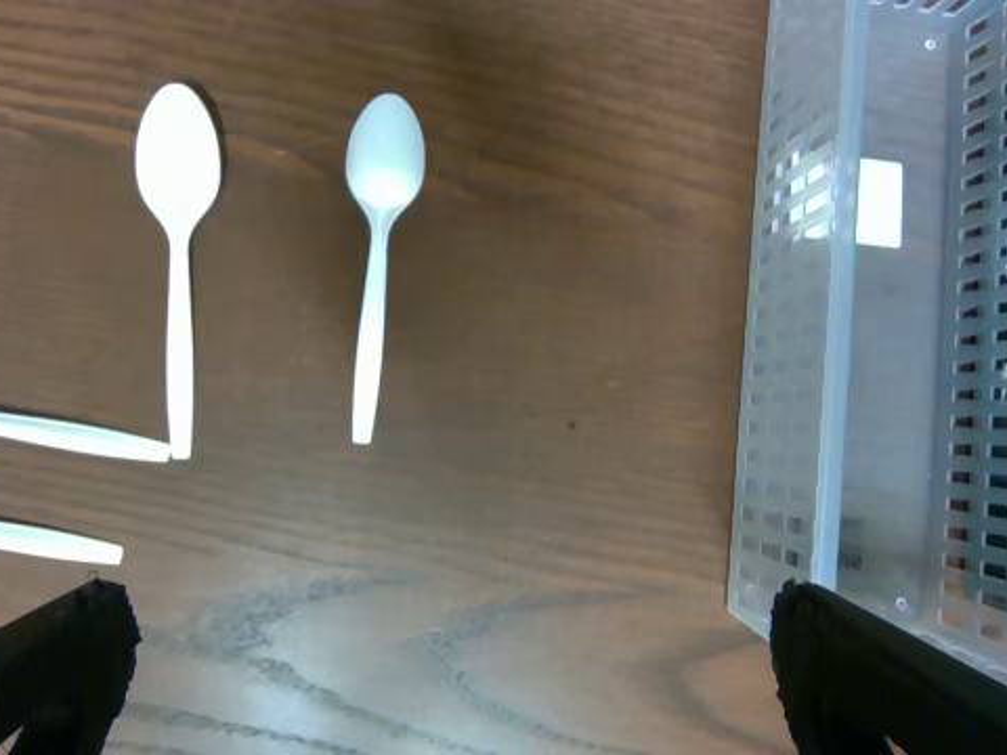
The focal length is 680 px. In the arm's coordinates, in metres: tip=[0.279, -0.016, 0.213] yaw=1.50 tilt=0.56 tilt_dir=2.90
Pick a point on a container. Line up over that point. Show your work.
Container: pixel (924, 475)
Spot straight below the gripper: (393, 494)
Offset right in the image ≈ 0.267 m
Offset up in the image ≈ 0.010 m
Image right, in the arm's axes = (cos(yaw), sin(yaw)) = (cos(1.50), sin(1.50)) = (0.071, 0.997)
Image up, in the arm's axes = (-sin(yaw), cos(yaw)) = (-0.997, 0.071)
Move = offset right × image right + offset up × image up = 0.267 × (0.071, 0.997) + 0.010 × (-0.997, 0.071) = (0.009, 0.267) m
New position = tip + move = (0.279, -0.016) + (0.009, 0.267) = (0.288, 0.251) m
Distance to move = √(0.009² + 0.267²) = 0.267 m
Already lined up (within 0.02 m)? 0.267 ≥ 0.02, so no
